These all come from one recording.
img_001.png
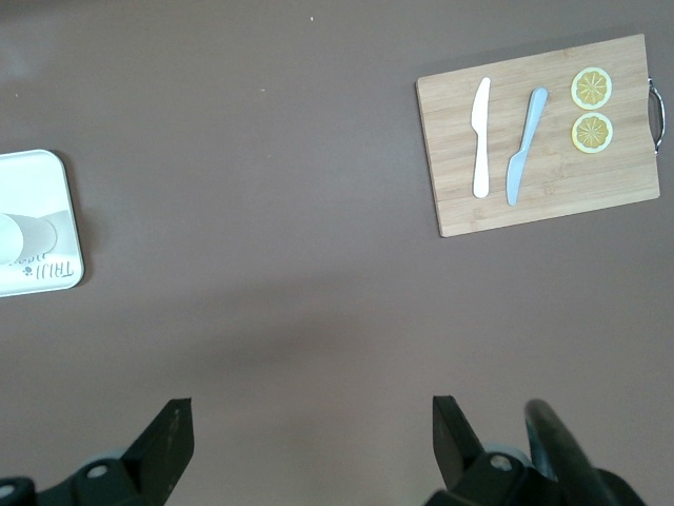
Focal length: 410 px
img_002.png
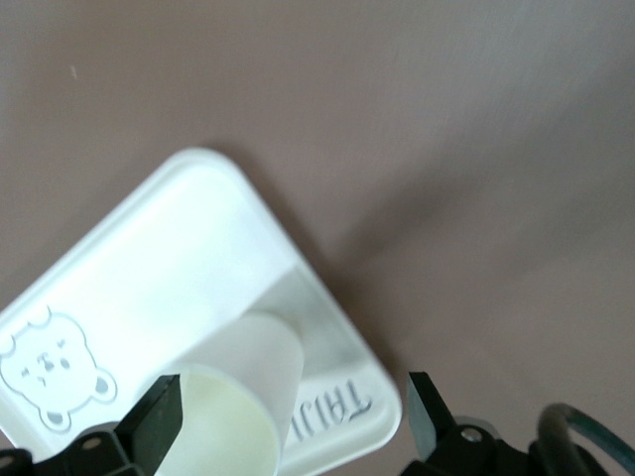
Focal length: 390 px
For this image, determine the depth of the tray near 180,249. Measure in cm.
25.0 cm
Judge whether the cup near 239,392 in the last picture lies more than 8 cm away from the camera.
yep
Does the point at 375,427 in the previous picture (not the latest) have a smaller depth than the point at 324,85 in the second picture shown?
nope
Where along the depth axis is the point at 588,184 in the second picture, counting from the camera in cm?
19.5 cm
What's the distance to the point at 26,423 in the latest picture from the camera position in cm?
32.6 cm
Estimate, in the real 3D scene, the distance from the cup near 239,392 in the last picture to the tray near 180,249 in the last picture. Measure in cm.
11.2 cm
